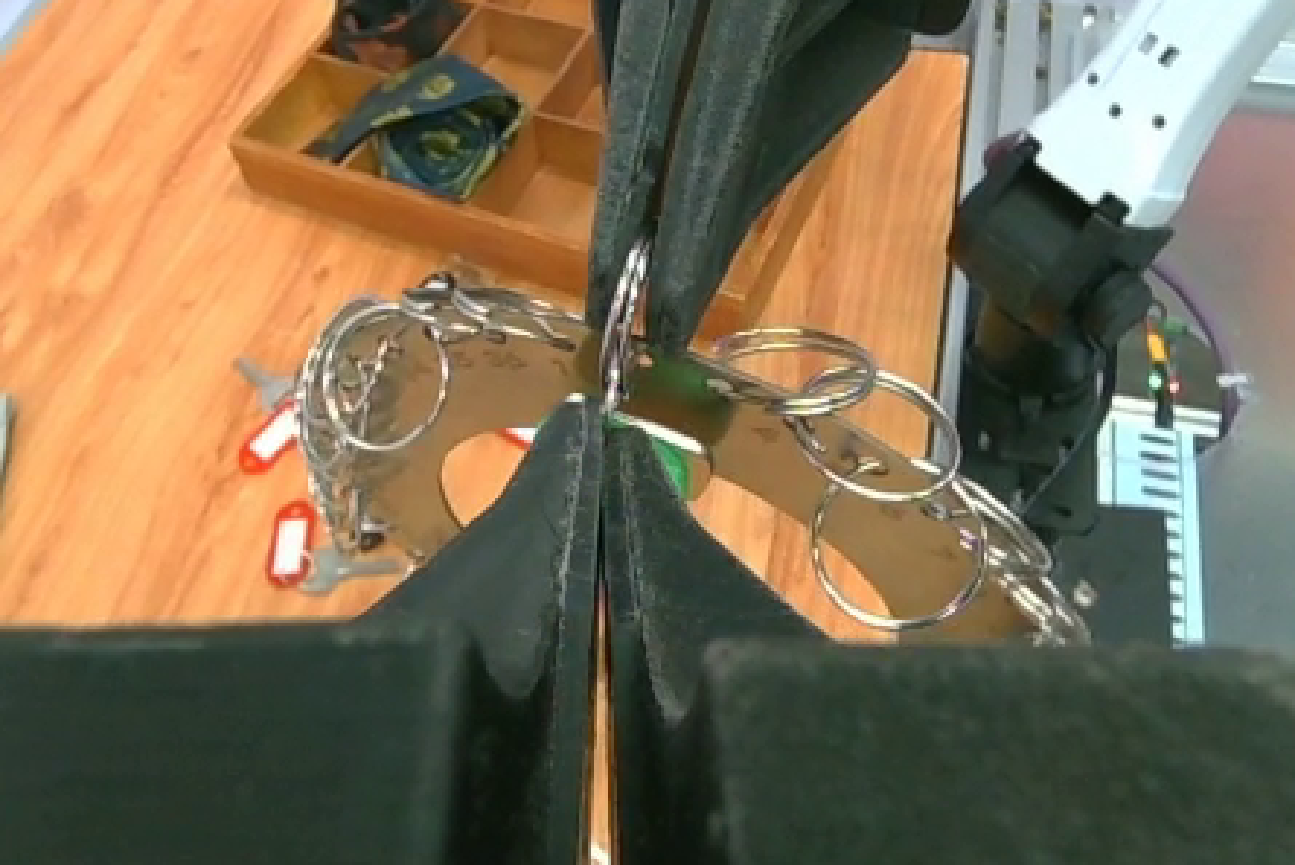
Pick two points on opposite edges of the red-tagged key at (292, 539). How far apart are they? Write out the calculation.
Real span: about 4.6 cm
Endpoints: (285, 587), (298, 501)
Apparent span = sqrt((298 - 285)^2 + (587 - 501)^2) = 87 px
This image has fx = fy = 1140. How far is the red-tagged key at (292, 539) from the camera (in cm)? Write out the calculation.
Depth = focal length * real span / apparent span = 1140 * 4.6 / 87 = 60.3 cm
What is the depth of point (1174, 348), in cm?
61.3
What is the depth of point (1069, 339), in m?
0.52
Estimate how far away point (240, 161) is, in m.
0.73
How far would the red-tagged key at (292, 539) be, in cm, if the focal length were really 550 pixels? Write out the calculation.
Depth = focal length * real span / apparent span = 550 * 4.6 / 87 = 29.1 cm
